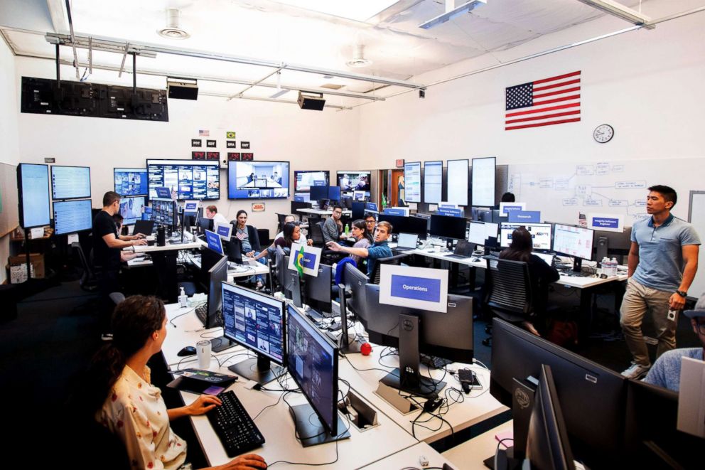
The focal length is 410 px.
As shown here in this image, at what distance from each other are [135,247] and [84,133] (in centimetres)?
495

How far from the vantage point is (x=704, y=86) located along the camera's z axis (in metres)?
5.52

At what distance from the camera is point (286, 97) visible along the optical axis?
11.4 metres

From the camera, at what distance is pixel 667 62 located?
585 centimetres

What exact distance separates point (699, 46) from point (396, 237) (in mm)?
5083

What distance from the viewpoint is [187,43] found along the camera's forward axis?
7.47 m

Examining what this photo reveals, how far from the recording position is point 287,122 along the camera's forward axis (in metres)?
11.5

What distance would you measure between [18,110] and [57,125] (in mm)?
676

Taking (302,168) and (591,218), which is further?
(302,168)

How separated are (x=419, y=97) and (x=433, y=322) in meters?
8.99

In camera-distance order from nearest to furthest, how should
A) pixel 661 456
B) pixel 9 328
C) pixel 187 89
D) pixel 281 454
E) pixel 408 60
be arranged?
pixel 661 456
pixel 281 454
pixel 9 328
pixel 187 89
pixel 408 60

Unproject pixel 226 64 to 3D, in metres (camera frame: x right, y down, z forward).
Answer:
(-2.71, -3.67, 8.84)

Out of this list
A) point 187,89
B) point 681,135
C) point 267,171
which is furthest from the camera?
point 267,171

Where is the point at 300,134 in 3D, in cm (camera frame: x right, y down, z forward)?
(-150, -287, 1178)

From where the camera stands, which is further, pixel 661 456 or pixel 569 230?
pixel 569 230

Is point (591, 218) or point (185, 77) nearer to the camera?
point (591, 218)

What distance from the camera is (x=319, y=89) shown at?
10977 mm

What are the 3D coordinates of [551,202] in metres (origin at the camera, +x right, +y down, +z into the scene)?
(3.59, -0.59, 7.40)

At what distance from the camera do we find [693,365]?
1104mm

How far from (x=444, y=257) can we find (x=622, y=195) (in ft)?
9.98

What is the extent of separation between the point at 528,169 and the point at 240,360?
6.89 meters

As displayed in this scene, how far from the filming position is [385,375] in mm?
2318

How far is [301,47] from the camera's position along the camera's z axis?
25.1ft
